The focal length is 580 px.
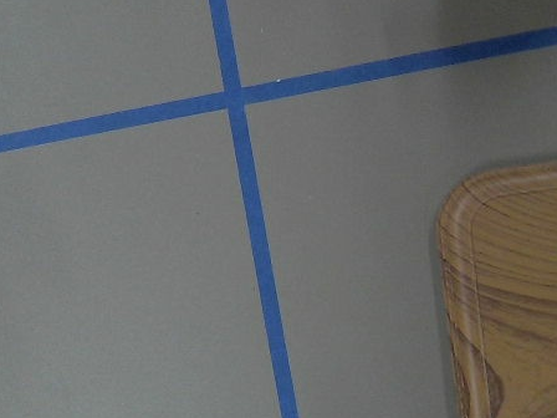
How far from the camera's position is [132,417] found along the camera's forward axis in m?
0.340

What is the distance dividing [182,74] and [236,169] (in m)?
0.064

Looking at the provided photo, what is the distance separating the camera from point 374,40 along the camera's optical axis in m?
0.333

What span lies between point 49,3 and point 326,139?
18.0cm

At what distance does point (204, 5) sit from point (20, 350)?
9.17 inches

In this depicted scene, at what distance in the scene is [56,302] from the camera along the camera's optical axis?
1.118 ft

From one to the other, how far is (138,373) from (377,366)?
0.466 ft

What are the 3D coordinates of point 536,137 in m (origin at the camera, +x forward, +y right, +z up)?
(0.330, 0.143, 0.039)

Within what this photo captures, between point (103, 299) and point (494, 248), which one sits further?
point (103, 299)

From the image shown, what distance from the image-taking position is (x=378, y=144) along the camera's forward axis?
1.093ft

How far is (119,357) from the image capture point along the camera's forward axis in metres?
0.340

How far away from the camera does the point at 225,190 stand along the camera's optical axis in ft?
1.105

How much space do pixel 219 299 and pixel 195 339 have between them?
0.092 ft

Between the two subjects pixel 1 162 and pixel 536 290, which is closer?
pixel 536 290

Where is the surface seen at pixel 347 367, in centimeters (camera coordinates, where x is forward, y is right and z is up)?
(33.4, 4.0, -9.3)

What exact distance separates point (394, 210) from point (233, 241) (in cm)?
9.5

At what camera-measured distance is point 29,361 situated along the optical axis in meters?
0.342

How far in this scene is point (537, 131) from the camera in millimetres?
330

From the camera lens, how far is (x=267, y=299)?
337 millimetres

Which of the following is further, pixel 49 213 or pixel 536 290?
pixel 49 213

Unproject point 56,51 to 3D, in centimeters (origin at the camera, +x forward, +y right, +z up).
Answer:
(33.9, -13.0, 9.2)
